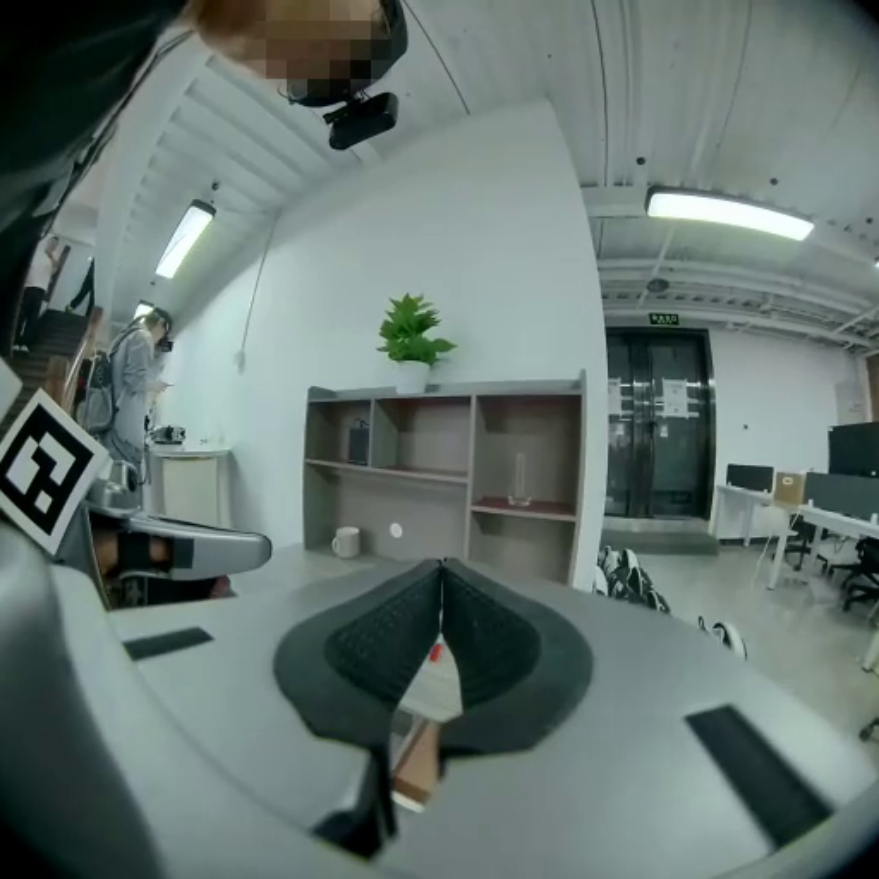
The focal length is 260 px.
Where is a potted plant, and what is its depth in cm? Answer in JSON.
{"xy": [412, 316], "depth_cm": 65.4}
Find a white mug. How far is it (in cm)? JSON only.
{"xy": [344, 545], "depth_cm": 80.9}
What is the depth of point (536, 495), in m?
0.677
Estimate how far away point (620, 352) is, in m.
2.919
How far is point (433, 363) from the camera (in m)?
0.768
